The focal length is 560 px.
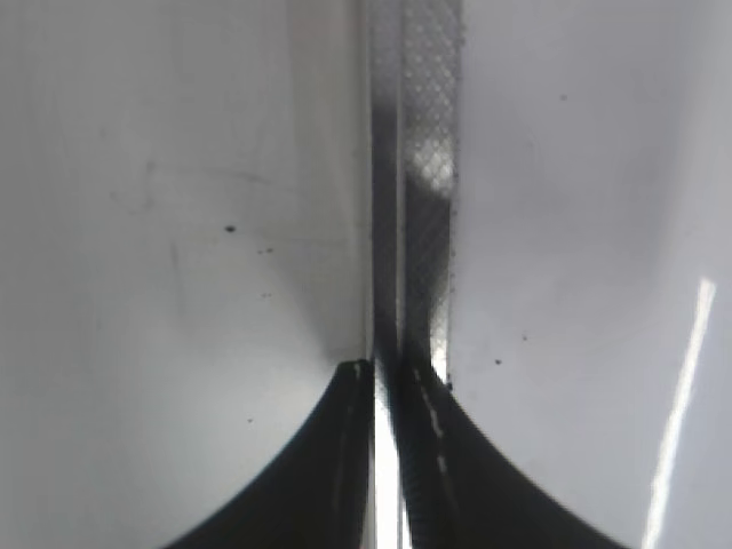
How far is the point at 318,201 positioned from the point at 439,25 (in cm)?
3.8

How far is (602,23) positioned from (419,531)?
0.092m

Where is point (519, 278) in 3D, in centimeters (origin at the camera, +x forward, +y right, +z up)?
(11.6, 3.2, -0.5)

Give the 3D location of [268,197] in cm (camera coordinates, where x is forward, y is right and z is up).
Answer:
(10.7, -1.9, 1.1)

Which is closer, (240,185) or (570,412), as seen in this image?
(240,185)

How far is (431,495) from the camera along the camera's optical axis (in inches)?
2.95

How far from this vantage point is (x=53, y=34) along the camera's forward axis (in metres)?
0.095

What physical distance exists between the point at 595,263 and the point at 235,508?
0.273 ft

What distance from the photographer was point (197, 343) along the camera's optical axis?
11.8 centimetres

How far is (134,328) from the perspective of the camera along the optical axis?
4.58 inches

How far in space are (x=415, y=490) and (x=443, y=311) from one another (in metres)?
0.036

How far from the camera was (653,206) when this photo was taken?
112 mm

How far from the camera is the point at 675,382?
128 mm

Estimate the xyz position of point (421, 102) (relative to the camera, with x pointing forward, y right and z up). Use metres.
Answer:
(0.102, 0.010, 0.028)

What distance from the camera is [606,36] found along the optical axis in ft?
0.326

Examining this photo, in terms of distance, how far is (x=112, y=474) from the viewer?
128mm

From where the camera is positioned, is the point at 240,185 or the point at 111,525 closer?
the point at 240,185

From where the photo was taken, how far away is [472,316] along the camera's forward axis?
118 mm

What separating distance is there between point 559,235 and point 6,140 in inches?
4.12

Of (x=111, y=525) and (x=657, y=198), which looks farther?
(x=111, y=525)

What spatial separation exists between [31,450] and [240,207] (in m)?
0.074
